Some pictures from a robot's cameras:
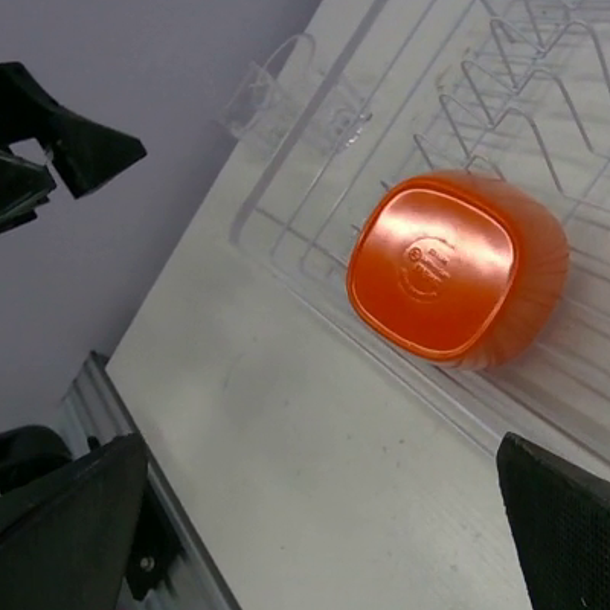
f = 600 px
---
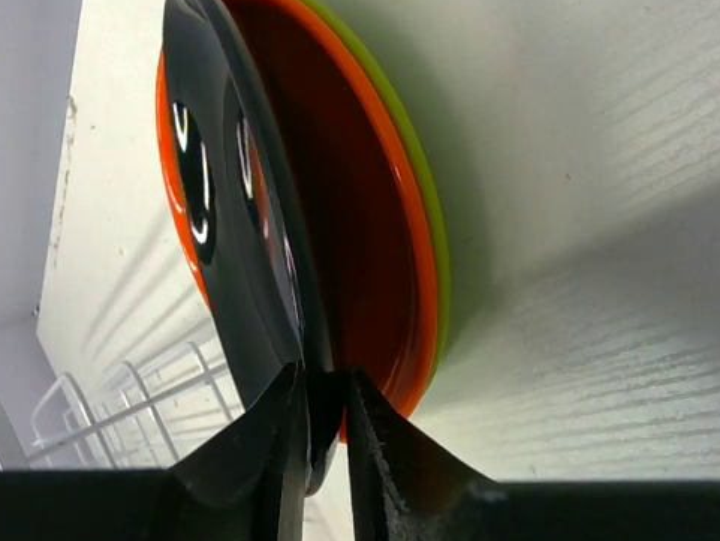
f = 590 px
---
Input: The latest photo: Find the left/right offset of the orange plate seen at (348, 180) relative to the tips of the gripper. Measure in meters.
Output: Right: 0.006 meters.
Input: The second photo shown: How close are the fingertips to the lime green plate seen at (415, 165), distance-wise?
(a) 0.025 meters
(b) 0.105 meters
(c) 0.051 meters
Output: c
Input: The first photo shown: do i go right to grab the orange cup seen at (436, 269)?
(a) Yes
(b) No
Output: a
